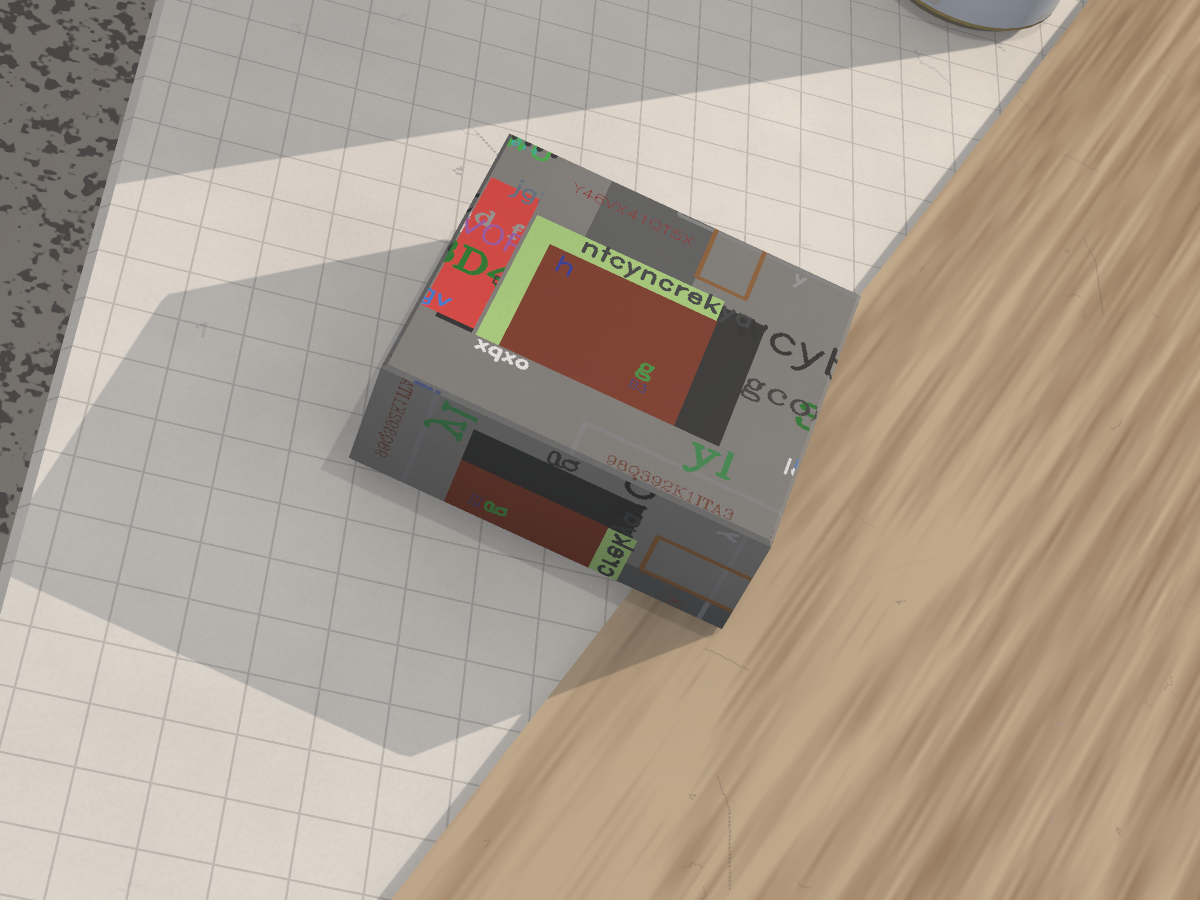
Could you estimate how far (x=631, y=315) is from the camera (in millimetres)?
465

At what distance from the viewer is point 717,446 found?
451mm

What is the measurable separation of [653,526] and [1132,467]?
5.10 inches

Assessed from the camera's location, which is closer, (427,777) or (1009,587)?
(427,777)

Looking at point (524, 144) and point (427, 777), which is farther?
point (524, 144)

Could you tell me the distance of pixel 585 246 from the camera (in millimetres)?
473

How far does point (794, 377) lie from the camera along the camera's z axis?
46.8 cm

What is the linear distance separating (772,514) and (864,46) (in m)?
0.183

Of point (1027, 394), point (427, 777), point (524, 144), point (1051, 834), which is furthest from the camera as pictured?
point (1027, 394)

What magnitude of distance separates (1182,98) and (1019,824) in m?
0.231

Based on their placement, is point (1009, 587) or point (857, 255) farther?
point (857, 255)

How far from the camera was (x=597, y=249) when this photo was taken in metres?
0.473

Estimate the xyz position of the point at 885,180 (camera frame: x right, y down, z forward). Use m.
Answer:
(0.066, -0.062, 0.559)

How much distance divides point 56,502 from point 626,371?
10.7 centimetres

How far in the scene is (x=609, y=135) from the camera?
54.1cm

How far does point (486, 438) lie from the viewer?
17.47 inches

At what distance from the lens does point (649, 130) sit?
1.790 ft

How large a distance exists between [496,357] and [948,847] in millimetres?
123

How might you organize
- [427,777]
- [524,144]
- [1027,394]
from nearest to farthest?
[427,777] → [524,144] → [1027,394]

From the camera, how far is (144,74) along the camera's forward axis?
1.673 feet

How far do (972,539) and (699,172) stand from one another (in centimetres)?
10.7

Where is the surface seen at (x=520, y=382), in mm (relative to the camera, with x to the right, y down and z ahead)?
(-15, -12, 446)

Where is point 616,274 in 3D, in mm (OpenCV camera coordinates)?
(3, -34, 470)
